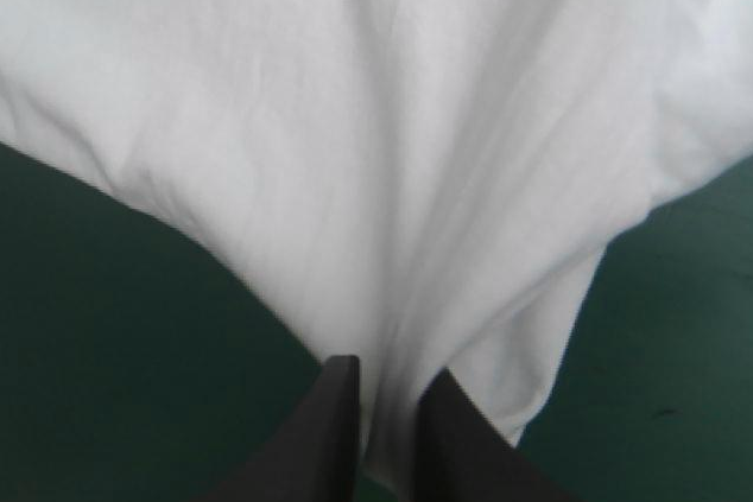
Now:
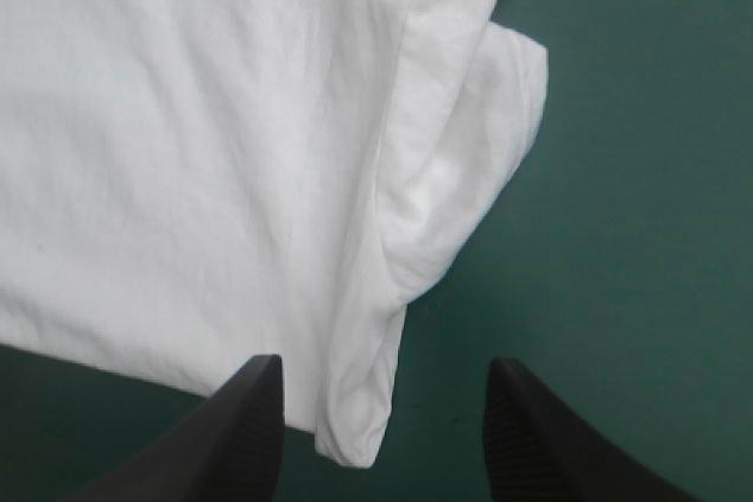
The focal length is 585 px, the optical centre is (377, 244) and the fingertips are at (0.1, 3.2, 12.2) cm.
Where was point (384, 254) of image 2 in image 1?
[657, 103]
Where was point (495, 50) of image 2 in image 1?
out of view
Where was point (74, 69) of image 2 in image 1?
out of view
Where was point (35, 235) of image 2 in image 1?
out of view
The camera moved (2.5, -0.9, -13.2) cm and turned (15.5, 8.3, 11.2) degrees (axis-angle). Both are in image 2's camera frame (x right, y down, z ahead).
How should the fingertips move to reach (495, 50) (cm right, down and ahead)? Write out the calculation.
Match in image 1: out of view, so can't triangulate
Depth by eye ≈ 26.4 cm
Right of the camera = (x - centre x) * depth / focal length = (495 - 377) * 26.4 / 585 = 5.3 cm
Down from the camera = (y - centre y) * depth / focal length = (50 - 244) * 26.4 / 585 = -8.8 cm
Offset = (right, down, depth) - fingertips = (5.3, -8.8, 26.4) - (0.1, 3.2, 12.2) = (5.2, -12.0, 14.2) cm
Would the fingertips close on that exact spot? no
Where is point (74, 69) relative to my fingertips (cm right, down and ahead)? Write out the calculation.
Match in image 1: out of view, so can't triangulate
Depth by eye ≈ 29.3 cm
Right of the camera ≈ -15.0 cm
Down from the camera ≈ -8.7 cm
Offset = (right, down, depth) - fingertips = (-15.0, -8.7, 29.3) - (0.1, 3.2, 12.2) = (-15.1, -11.9, 17.1) cm
Would the fingertips close on that exact spot? no
